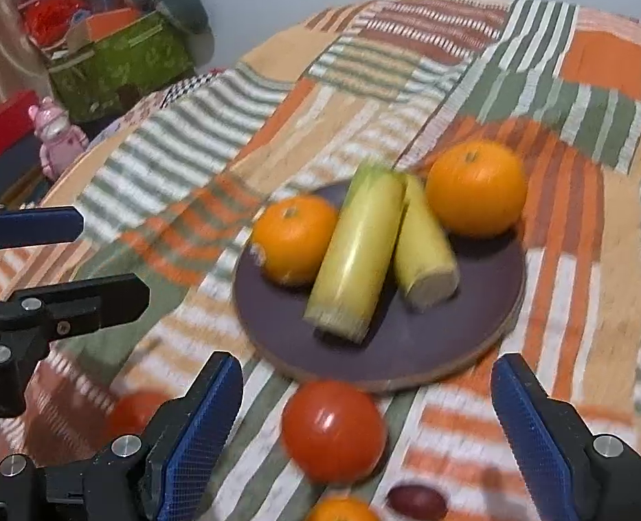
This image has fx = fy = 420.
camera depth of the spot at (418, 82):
479 mm
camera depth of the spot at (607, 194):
286 mm
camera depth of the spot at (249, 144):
451 mm
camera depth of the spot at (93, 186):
409 mm
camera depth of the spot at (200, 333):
277 mm
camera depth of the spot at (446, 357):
215 mm
